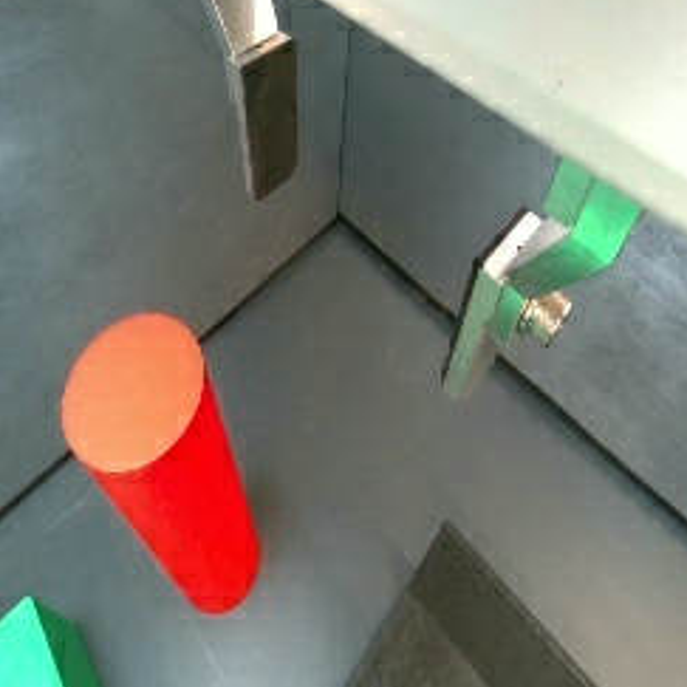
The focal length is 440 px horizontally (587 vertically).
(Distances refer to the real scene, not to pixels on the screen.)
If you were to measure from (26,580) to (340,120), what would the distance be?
35.5cm

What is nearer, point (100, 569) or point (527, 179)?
point (100, 569)

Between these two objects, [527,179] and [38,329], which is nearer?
[38,329]

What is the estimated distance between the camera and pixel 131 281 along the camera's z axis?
31.7 cm

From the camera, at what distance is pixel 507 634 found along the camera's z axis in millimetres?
236

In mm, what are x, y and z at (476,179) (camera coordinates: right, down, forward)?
(103, -96, 348)

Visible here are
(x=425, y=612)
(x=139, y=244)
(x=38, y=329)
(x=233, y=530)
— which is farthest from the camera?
(x=139, y=244)

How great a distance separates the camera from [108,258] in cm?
30.8

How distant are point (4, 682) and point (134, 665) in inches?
2.56

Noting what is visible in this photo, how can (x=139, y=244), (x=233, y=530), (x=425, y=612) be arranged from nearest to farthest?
(x=233, y=530)
(x=425, y=612)
(x=139, y=244)

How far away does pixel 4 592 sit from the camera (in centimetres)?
26.2

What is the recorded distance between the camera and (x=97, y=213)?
0.30 m

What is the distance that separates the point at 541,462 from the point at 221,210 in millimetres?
278

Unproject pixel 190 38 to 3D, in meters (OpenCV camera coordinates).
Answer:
(-0.117, -0.175, 0.334)

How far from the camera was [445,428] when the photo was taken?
0.32m

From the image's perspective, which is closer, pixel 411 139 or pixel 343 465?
pixel 343 465

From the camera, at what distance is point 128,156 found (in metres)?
0.31

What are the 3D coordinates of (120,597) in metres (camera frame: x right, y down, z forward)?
(-0.137, 0.117, 0.263)

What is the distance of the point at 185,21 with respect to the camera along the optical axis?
1.085 feet

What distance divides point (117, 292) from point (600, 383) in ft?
1.13

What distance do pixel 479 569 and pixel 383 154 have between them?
26.2 cm

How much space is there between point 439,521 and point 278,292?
0.628 feet

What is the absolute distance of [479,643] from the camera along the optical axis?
0.24 metres
